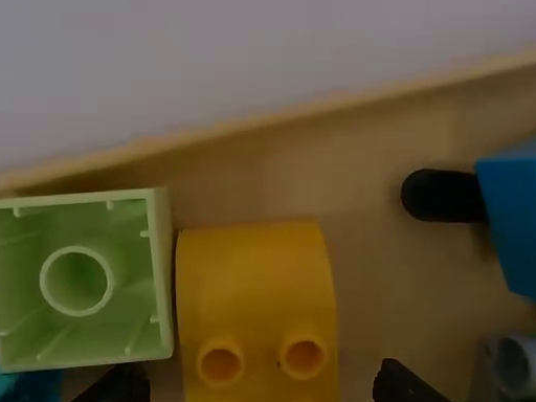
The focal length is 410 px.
Suppose the yellow curved block at [257, 326] is rotated so it points at the pale green hollow block at [76, 278]. Does it then point left or right in the camera's view? left
If a curtain were drawn across the photo starting from the left edge, would the blue block at [531, 220] be hidden before the centre is? no
If I want a cropped picture showing the yellow curved block at [257, 326] without the pale green hollow block at [76, 278], should I cut from the left or right side? left
If a waterline drawn on the image rose steadily from its bottom edge, which of the yellow curved block at [257, 326] or the blue block at [531, 220] would it reach last? the blue block
Which half of a mirrored copy of this photo contains the blue block at [531, 220], right or left? left
